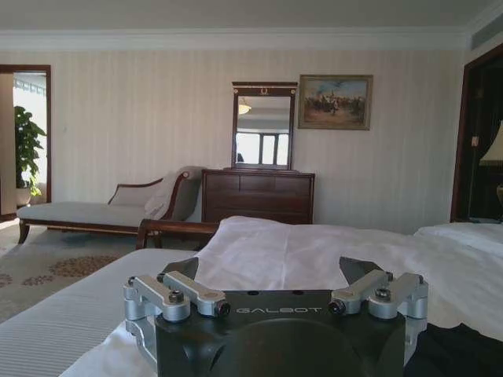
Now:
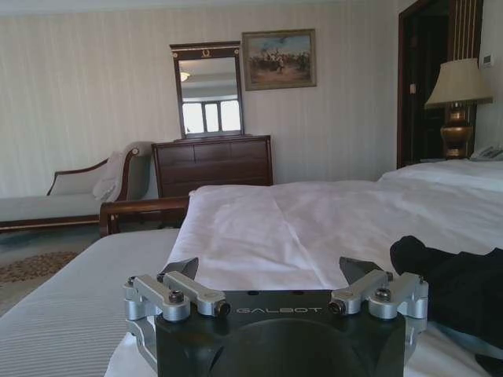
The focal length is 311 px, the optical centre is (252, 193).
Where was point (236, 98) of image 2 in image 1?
[289, 134]
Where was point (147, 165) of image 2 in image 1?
[196, 188]
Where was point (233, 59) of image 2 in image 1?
[288, 98]
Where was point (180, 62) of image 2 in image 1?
[239, 97]
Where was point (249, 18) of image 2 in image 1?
[309, 62]
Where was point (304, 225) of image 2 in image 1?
[299, 269]
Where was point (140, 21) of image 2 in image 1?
[209, 60]
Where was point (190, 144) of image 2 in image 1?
[237, 173]
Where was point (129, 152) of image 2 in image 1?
[180, 175]
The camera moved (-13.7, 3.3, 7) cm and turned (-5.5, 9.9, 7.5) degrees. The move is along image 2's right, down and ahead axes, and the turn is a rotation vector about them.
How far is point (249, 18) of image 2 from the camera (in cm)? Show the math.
Match in image 1: (309, 62)
Lens distortion: small
Corrected for the turn = (309, 62) rotated by (5.5, -9.9, -7.5) degrees = (236, 24)
Disparity in x = 236 - 249 = -13 px
Pixels from centre = 236 - 252 = -16 px
Depth = (focal length * move right - pixels from centre * move ahead) / disparity = (311 * (-13.7) - (-16) * 7) / (-13) = (-4260.7 - (-112)) / (-13) = -4148.7 / (-13) = 319.1 cm
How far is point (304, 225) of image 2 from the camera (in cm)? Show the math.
Match in image 1: (299, 269)
Lens distortion: small
Corrected for the turn = (299, 269) rotated by (5.5, -9.9, -7.5) degrees = (252, 234)
Disparity in x = 252 - 304 = -52 px
Pixels from centre = 252 - 252 = 0 px
Depth = (focal length * move right - pixels from centre * move ahead) / disparity = (311 * (-13.7) - 0 * 7) / (-52) = (-4260.7 - 0) / (-52) = -4260.7 / (-52) = 81.9 cm
